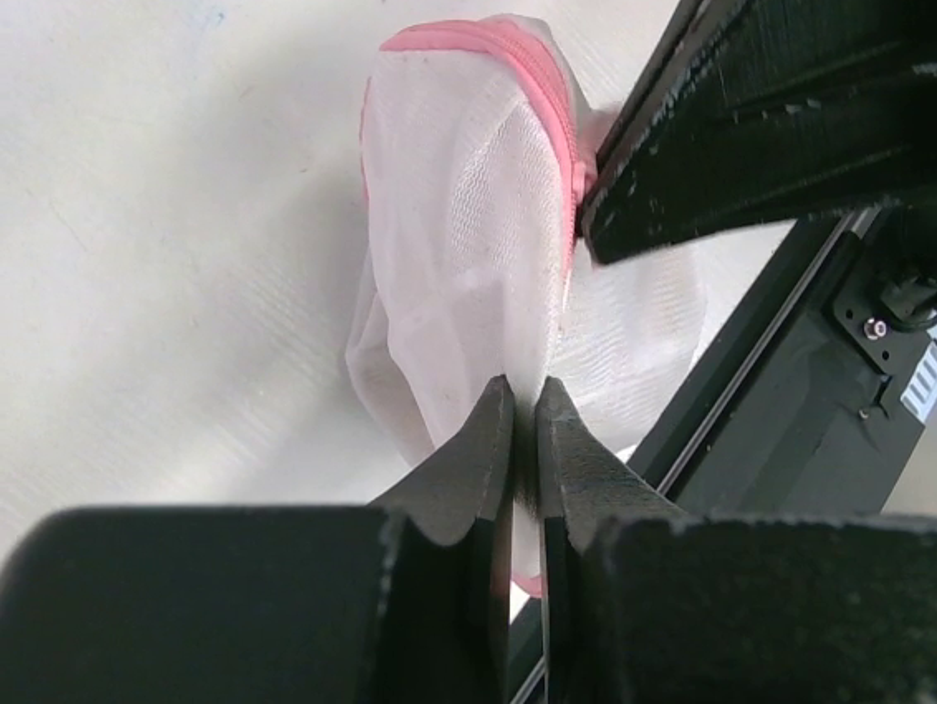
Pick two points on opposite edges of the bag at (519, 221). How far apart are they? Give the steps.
Physical span ≈ 9.1 cm
Opposite edges: (506, 16), (532, 413)
Apparent span = √((532 − 506)² + (413 − 16)²) = 398 px
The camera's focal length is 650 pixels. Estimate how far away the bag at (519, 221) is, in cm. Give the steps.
Distance = focal length × physical span ÷ apparent span = 650 × 9.1 ÷ 398 = 14.9 cm
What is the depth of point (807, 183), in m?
0.13
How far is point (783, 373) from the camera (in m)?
0.40
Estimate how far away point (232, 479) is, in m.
0.29
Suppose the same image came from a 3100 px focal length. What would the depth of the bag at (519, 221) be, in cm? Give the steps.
Distance = focal length × physical span ÷ apparent span = 3100 × 9.1 ÷ 398 = 70.9 cm
